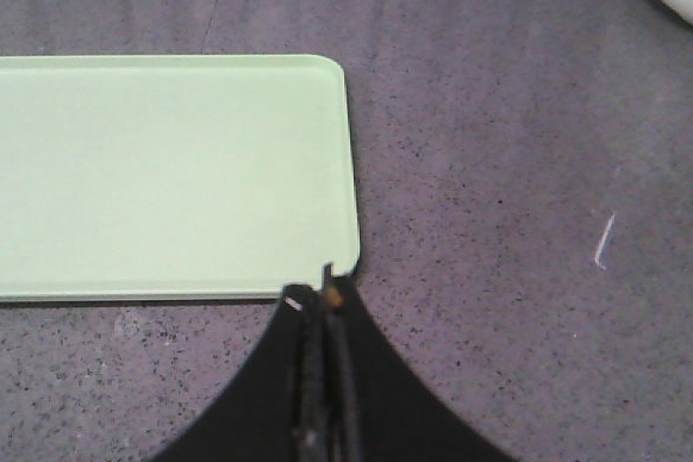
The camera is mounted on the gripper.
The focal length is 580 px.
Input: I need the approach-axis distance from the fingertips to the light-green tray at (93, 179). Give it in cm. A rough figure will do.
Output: 28 centimeters
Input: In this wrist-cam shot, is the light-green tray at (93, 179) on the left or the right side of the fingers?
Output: left
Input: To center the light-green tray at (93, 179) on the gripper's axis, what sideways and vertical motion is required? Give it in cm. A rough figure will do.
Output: 16 centimeters left / 8 centimeters down
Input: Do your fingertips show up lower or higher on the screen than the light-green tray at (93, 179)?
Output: lower
